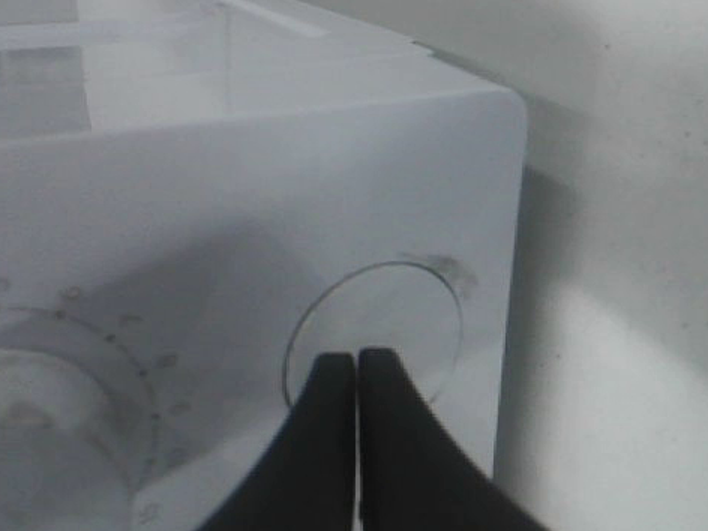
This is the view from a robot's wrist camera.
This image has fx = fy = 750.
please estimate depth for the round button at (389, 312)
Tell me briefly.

The round button at (389, 312) appears at a camera distance of 5.1 in.

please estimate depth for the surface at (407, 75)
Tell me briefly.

The surface at (407, 75) appears at a camera distance of 5.2 in.

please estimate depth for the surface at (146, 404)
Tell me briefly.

The surface at (146, 404) appears at a camera distance of 4.5 in.

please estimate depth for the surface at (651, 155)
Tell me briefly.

The surface at (651, 155) appears at a camera distance of 5.0 in.

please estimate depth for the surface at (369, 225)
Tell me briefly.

The surface at (369, 225) appears at a camera distance of 4.7 in.

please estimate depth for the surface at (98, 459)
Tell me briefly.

The surface at (98, 459) appears at a camera distance of 3.9 in.

